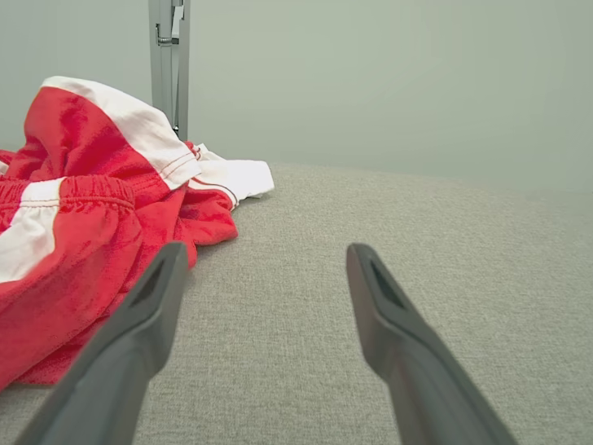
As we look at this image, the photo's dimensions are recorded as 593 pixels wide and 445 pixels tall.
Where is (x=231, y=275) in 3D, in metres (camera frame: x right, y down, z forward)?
(-0.044, 0.036, 0.267)

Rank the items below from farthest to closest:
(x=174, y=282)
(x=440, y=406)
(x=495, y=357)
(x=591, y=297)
(x=591, y=297) → (x=495, y=357) → (x=174, y=282) → (x=440, y=406)

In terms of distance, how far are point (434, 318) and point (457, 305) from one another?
0.026 m

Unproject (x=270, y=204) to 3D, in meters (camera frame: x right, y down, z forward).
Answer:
(-0.023, -0.017, 0.358)

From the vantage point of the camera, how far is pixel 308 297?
26.2cm

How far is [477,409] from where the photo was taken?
6.4cm

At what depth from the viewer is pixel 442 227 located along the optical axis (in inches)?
14.68

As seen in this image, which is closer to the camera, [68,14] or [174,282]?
[174,282]

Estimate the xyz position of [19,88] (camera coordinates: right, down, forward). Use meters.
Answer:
(-0.479, -0.234, 0.635)

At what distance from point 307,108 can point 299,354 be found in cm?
59.5

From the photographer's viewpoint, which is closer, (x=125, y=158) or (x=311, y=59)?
(x=125, y=158)

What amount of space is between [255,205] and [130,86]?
1.499ft

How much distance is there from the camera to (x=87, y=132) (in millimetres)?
239

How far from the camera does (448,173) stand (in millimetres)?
863

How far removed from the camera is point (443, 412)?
0.064 metres

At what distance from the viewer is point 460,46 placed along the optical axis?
725 millimetres

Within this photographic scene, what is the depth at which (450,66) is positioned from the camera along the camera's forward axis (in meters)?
0.741

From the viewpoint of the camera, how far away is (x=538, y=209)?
0.457m

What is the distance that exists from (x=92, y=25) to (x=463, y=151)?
72.3 cm

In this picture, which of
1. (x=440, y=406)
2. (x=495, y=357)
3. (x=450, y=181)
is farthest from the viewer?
(x=450, y=181)

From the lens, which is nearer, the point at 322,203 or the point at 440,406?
the point at 440,406

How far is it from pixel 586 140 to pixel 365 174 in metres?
0.648

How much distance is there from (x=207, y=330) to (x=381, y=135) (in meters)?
0.653
